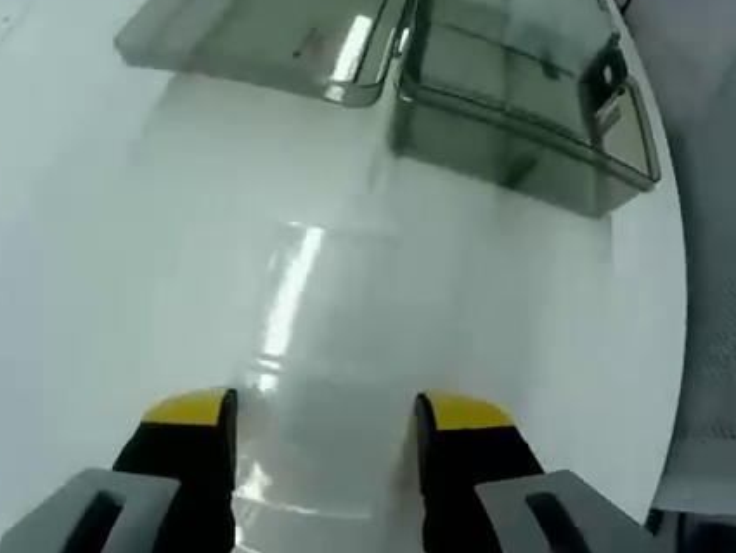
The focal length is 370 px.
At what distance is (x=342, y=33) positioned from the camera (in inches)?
5.15

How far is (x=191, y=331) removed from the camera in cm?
12.9

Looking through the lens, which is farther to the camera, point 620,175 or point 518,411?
point 518,411

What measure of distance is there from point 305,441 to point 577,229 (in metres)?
0.152

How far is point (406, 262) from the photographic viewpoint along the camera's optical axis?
14.5 centimetres

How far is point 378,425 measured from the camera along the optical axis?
5.11 inches

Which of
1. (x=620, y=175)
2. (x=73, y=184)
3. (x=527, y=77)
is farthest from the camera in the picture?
(x=527, y=77)

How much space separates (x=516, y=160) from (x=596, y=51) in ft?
0.377

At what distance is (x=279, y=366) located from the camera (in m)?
0.131

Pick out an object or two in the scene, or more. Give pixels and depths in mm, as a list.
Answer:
- box (516, 77): 176 mm

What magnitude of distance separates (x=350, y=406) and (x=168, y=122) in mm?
153

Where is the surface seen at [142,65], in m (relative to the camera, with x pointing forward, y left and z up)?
(0.114, 0.093, 0.087)

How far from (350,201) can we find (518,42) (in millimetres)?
161

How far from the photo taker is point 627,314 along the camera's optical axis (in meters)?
0.151

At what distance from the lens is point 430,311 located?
14.1cm

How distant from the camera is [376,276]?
142mm

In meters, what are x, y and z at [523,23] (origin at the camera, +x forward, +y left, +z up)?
(0.192, -0.114, 0.167)

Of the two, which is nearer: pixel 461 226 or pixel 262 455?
pixel 262 455
